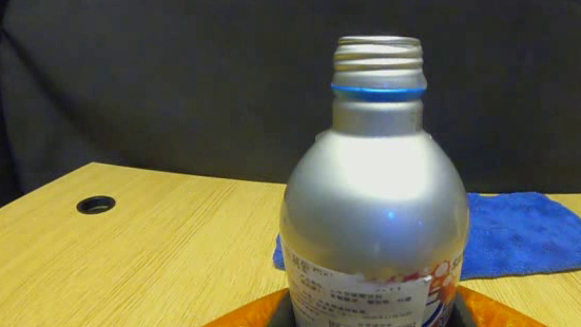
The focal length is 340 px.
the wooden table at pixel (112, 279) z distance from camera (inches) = 9.3
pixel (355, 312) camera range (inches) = 3.5
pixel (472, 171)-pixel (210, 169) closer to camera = pixel (472, 171)
